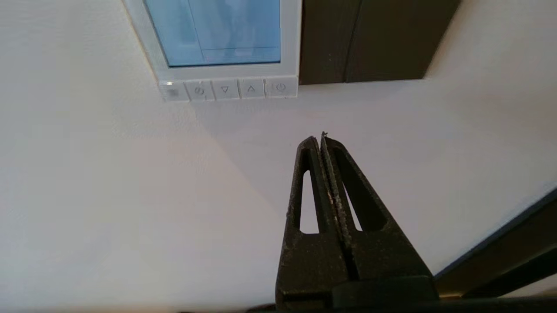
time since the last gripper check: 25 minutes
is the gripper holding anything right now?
no, nothing
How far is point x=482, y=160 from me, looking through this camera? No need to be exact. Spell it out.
Two hundred seventy millimetres.
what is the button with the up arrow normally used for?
raising a setting or scrolling up
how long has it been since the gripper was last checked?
it's been 25 minutes since the last gripper check.
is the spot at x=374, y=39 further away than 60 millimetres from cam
Yes.
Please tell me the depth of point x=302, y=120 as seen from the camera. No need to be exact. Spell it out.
Two hundred fourteen millimetres.
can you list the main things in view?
a black gripper, a panel with a screen and buttons, a dark brown panel, a pale wall
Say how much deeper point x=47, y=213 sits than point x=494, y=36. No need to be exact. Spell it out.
One hundred thirty-one millimetres.
